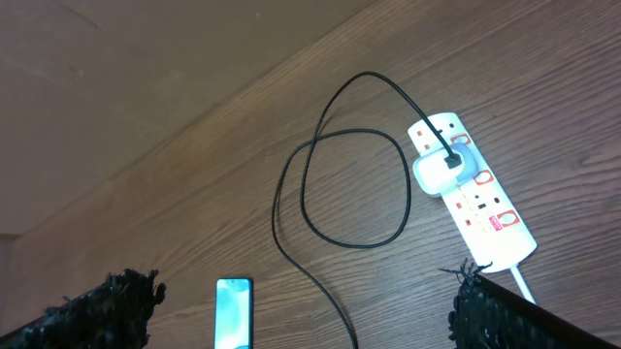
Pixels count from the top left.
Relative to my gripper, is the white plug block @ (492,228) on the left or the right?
Right
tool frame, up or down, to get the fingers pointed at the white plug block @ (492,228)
Down
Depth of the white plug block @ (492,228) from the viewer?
Approximately 36.0 centimetres
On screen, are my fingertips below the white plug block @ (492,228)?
Yes
